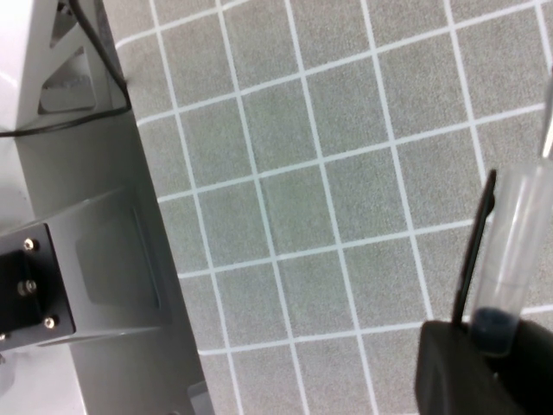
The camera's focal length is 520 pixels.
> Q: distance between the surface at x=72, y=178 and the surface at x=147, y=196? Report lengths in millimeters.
78 mm or so.
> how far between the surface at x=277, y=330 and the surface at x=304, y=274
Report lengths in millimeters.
It comes to 39 mm.
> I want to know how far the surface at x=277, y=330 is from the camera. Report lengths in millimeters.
It's roughly 309 mm from the lens.
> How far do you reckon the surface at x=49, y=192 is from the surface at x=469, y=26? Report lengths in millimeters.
Straight line: 374 mm.
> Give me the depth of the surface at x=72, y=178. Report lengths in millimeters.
Estimated at 496 mm.
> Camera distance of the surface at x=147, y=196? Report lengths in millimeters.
I'd estimate 546 mm.
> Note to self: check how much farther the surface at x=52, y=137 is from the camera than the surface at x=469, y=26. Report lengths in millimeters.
My estimate is 228 mm.
